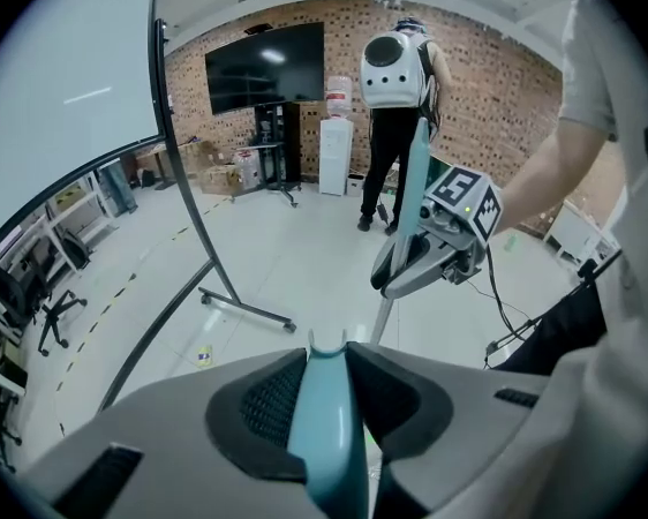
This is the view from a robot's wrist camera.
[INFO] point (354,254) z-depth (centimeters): 125.3
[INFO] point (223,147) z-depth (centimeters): 227.6
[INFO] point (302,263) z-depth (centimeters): 115.8
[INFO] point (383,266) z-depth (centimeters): 22.9
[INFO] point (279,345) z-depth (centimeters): 74.6
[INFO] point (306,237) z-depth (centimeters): 138.2
